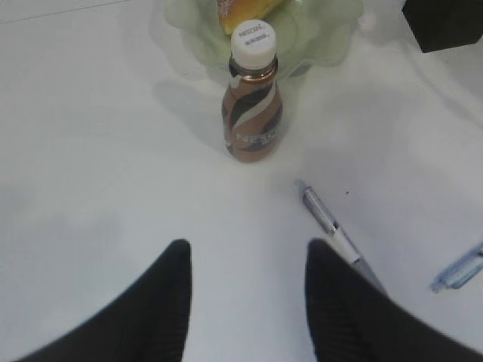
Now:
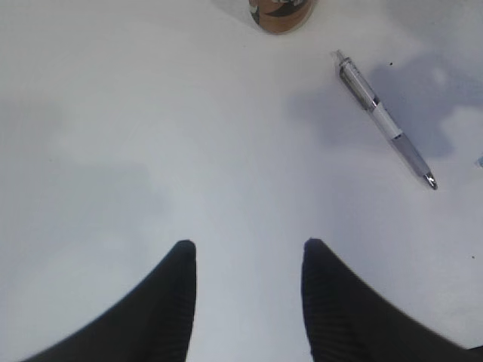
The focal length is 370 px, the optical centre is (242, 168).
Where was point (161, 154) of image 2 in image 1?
[133, 271]
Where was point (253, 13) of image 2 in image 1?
[228, 147]
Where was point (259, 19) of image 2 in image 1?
[233, 151]
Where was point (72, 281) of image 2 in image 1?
out of view
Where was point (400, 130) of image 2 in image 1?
[358, 255]
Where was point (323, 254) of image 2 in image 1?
on the gripper
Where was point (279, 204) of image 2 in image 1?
[247, 326]
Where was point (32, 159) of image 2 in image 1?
[2, 274]
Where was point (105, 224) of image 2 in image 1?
hidden
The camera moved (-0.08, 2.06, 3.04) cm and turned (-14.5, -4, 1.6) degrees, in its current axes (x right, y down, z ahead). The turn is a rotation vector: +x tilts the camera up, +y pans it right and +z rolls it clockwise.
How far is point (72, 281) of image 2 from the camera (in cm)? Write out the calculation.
Same point in image 1: out of view, so can't triangulate
Depth by eye ≈ 33.9 cm
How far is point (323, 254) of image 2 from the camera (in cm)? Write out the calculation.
Same point in image 1: it moves with the camera, so can't triangulate
Depth by eye ≈ 10.6 cm
